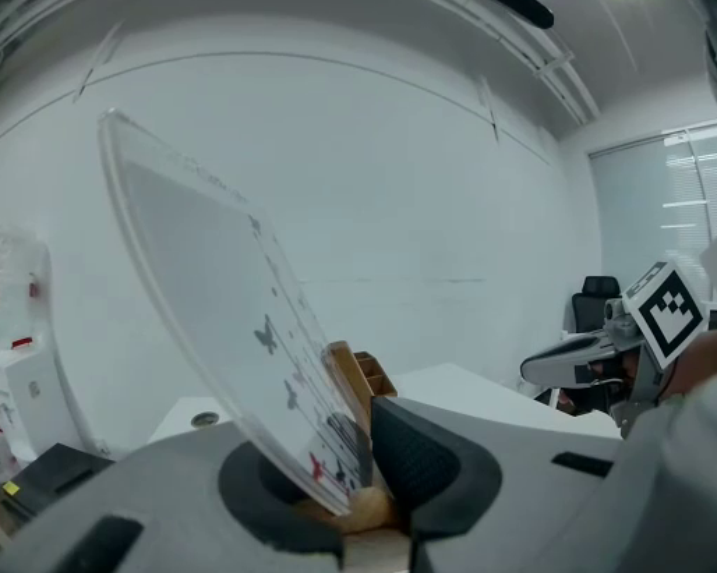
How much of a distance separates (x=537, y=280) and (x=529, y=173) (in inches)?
32.72

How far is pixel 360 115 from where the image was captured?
815 mm

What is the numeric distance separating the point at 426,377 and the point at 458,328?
0.47 meters

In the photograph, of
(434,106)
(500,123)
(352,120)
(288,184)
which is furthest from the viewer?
(500,123)

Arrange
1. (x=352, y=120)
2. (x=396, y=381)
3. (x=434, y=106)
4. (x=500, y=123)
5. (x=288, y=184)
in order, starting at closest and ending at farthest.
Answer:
1. (x=396, y=381)
2. (x=288, y=184)
3. (x=352, y=120)
4. (x=434, y=106)
5. (x=500, y=123)

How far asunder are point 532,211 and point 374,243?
1.33 m

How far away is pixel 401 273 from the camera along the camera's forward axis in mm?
885

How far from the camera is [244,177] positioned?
670mm

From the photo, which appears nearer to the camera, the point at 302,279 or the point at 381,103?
the point at 302,279

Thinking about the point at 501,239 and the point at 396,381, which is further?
the point at 501,239

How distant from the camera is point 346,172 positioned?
79.9cm

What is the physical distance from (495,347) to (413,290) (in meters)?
0.72

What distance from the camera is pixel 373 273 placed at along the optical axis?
842 mm

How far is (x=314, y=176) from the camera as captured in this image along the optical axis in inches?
29.80

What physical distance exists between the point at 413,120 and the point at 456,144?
0.29 meters

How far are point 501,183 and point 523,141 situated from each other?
69.9cm

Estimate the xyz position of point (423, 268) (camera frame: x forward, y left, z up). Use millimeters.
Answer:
(923, -291, 83)

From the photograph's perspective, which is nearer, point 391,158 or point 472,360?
point 391,158

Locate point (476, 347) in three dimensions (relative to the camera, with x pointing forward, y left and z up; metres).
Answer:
(1.058, -0.657, -0.337)

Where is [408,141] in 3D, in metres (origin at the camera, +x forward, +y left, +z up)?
(0.896, -0.239, 0.700)

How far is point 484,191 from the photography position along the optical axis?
1.07 meters

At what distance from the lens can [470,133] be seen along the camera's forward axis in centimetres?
104.8

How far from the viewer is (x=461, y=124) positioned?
1023mm
